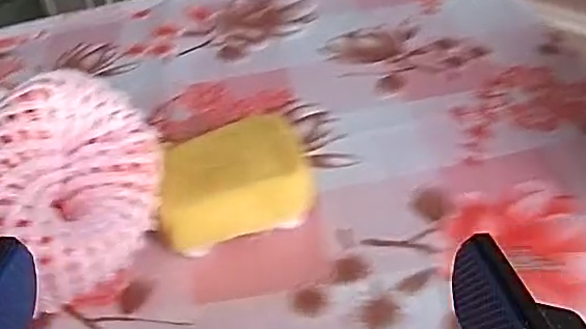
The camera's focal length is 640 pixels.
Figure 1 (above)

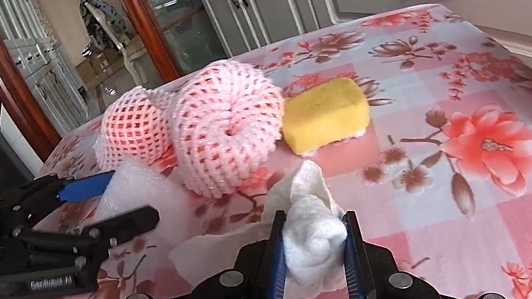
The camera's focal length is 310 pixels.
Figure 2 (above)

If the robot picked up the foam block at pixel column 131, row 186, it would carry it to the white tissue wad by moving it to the right in the frame.
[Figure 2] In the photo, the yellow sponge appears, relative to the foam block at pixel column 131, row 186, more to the right.
